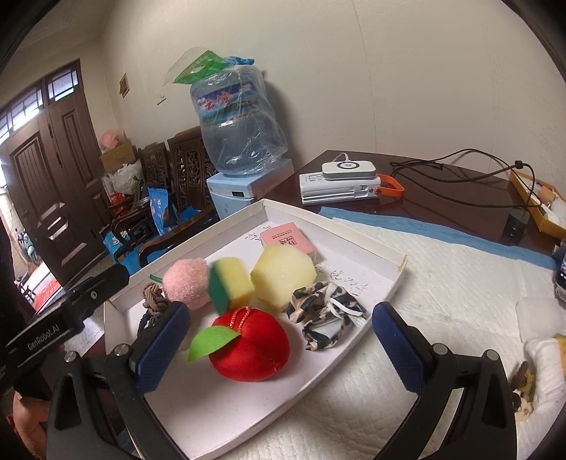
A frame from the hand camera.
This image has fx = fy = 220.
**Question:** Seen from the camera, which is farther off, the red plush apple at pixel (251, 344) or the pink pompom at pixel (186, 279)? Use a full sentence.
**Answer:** As for the red plush apple at pixel (251, 344) and the pink pompom at pixel (186, 279), the farther away is the pink pompom.

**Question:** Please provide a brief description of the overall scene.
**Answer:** The photograph shows an indoor room in which a white, open-topped box holding several soft, colorful items rests on a pale quilted surface, with black gripper fingers in the foreground. Behind it are a dark table with electronic equipment and cables, and a water dispenser topped with a large clear bottle. Carved wooden chairs and a tall dark door are visible on the left.

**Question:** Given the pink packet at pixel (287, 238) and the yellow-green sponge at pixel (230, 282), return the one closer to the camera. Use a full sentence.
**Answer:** In the comparison between the pink packet at pixel (287, 238) and the yellow-green sponge at pixel (230, 282), the closer to the camera is the yellow-green sponge.

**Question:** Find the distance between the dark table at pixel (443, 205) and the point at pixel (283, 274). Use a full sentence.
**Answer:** distance from the dark table at pixel (443, 205) to the point at pixel (283, 274) is roughly 32.6 centimeters

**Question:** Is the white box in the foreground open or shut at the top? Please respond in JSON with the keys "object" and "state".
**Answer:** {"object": "white box", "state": "open"}

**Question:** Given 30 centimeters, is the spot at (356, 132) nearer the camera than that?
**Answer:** No

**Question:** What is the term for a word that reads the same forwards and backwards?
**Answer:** Such a word is called a palindrome.

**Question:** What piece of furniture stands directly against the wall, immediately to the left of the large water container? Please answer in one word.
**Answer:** Chair

